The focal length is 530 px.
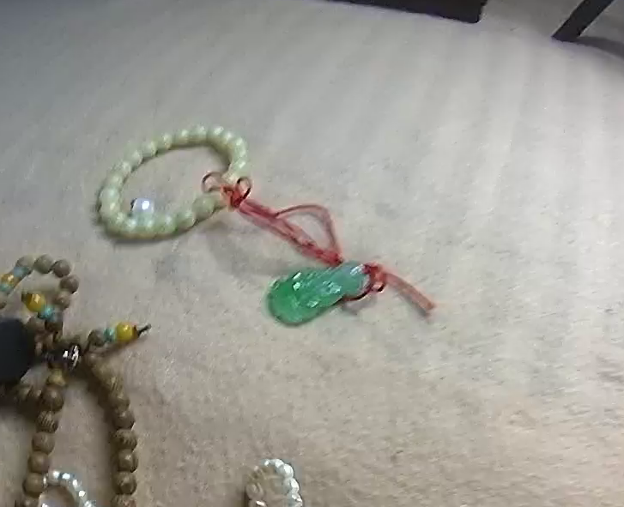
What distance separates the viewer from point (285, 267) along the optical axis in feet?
0.568

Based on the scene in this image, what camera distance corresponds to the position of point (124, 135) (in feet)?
0.751

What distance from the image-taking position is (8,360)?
134mm

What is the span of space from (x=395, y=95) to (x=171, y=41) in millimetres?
139

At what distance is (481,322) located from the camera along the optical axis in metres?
0.156

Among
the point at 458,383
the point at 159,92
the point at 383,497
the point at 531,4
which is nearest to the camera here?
the point at 383,497

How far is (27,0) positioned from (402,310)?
439 mm

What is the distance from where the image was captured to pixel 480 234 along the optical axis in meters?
0.180

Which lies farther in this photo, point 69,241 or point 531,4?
point 531,4

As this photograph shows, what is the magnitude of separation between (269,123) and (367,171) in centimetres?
5.2

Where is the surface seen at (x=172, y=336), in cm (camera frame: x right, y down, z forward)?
(-4.3, 2.5, 15.8)

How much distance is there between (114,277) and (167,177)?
0.051 metres

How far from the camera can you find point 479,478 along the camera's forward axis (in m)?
0.125

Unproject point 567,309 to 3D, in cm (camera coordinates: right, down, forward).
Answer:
(8.4, 1.4, 15.9)

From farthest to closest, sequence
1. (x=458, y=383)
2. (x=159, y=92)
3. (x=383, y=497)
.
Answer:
(x=159, y=92) → (x=458, y=383) → (x=383, y=497)

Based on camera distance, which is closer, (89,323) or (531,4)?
(89,323)

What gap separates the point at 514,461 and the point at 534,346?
0.038 meters

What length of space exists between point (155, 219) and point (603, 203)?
174 mm

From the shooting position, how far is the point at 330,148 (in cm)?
21.1

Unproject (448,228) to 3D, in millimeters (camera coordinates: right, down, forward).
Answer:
(47, -10, 182)

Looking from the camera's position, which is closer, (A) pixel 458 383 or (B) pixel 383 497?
(B) pixel 383 497

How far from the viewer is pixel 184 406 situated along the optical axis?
0.466ft

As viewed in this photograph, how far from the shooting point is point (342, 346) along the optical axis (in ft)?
0.502
